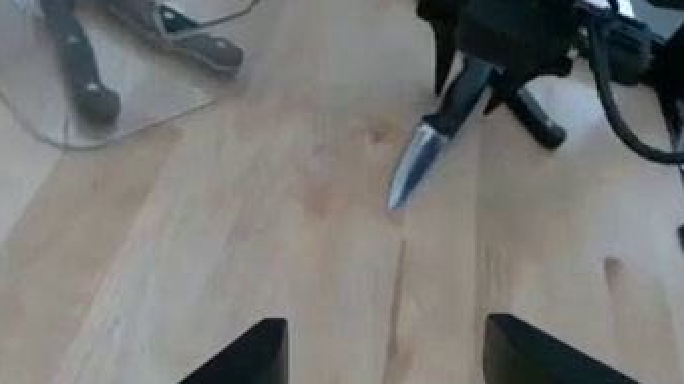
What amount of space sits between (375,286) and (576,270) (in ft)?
0.49

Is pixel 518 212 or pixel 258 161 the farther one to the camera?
pixel 518 212

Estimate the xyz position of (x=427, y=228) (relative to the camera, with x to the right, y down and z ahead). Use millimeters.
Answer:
(51, 22, 393)

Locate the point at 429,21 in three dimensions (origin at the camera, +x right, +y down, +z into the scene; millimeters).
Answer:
(56, -111, 432)

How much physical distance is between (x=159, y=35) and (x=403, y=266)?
20.4cm

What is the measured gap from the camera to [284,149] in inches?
15.42

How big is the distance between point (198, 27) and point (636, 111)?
1.289 ft

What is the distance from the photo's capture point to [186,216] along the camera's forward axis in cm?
33.3

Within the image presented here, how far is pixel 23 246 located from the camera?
0.29 metres

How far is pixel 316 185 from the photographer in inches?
15.05

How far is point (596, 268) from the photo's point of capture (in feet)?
1.39

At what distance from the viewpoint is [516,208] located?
17.11 inches

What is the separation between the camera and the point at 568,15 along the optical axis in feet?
1.19

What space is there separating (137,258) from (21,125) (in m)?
0.10

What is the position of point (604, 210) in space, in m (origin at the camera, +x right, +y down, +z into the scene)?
(0.187, 0.013, 0.469)

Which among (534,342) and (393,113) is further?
(393,113)

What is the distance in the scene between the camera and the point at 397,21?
536mm

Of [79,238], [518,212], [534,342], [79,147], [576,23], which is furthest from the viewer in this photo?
[518,212]

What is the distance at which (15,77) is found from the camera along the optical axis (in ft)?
1.16

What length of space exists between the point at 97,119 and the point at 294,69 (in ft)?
0.48

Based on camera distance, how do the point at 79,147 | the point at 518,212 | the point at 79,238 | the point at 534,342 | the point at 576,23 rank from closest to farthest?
the point at 534,342 < the point at 79,238 < the point at 79,147 < the point at 576,23 < the point at 518,212

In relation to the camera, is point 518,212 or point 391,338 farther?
point 518,212

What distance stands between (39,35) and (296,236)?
0.19 metres
